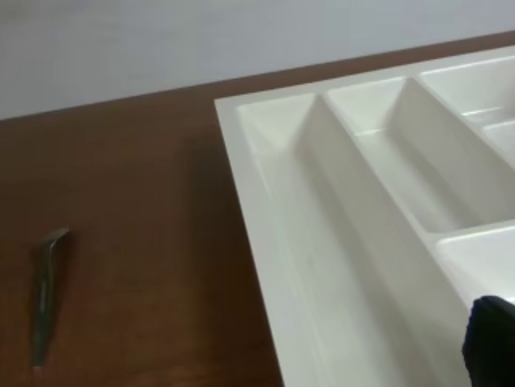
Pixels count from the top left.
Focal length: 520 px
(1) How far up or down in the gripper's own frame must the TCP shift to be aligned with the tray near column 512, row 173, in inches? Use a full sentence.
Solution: The up/down move of the end effector in its own frame that lines it up with the tray near column 512, row 173 is 3.3 inches down.
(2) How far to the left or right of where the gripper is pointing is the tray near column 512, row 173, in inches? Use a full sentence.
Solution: Seen from the wrist camera, the tray near column 512, row 173 is offset from the fingertips by 7.0 inches to the right.
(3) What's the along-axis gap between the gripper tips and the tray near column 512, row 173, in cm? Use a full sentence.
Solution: The forward distance from the fingertips along the gripper's axis to the tray near column 512, row 173 is 20.7 centimeters.
